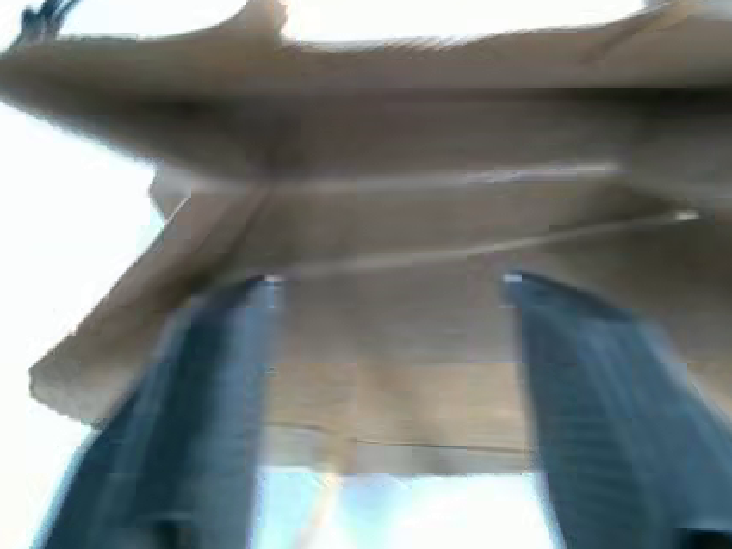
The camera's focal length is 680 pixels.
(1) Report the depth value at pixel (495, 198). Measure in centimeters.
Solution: 19.2 centimeters.
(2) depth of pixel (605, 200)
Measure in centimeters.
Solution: 17.9 centimeters.
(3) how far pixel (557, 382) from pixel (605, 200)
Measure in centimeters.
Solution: 11.1 centimeters.
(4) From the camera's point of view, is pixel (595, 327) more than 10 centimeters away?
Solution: No.
